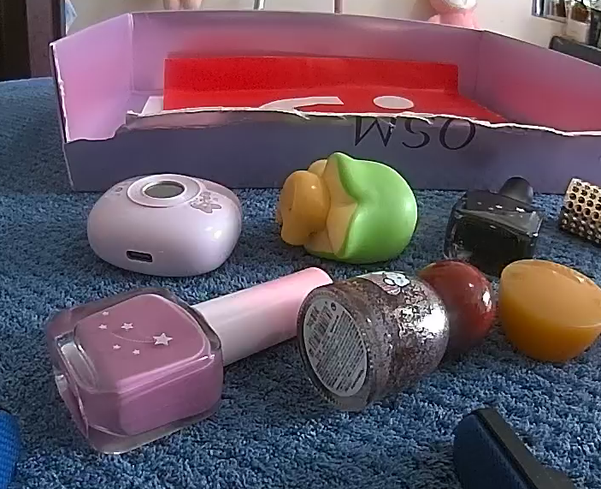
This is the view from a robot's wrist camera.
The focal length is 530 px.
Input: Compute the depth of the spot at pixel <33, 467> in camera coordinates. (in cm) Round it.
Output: Approximately 10 cm.
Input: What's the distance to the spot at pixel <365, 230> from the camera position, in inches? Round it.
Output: Approximately 7 in.
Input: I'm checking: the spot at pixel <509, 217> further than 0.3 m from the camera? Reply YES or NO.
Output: NO.
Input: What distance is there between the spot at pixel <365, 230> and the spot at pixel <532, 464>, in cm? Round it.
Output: Approximately 10 cm.
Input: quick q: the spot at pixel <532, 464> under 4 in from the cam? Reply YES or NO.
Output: YES.
